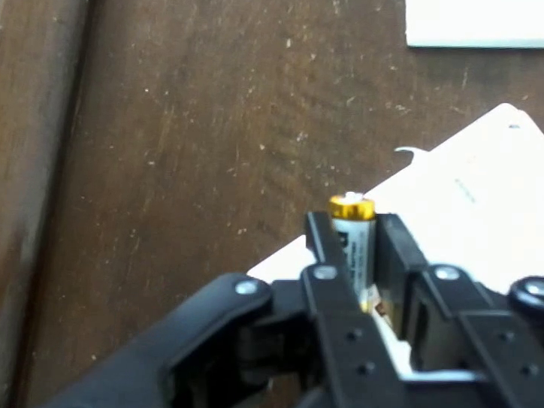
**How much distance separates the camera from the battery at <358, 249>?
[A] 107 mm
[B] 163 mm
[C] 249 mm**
[B]

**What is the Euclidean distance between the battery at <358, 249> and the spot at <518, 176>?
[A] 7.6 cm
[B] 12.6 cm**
[A]

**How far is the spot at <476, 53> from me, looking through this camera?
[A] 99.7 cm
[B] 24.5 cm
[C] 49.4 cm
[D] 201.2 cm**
[B]

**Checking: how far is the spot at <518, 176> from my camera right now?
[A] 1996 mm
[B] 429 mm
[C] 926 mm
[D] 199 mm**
[D]

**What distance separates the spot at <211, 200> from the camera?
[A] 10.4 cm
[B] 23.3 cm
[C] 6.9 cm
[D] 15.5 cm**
[B]

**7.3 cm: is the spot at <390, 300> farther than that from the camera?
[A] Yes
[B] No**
[A]

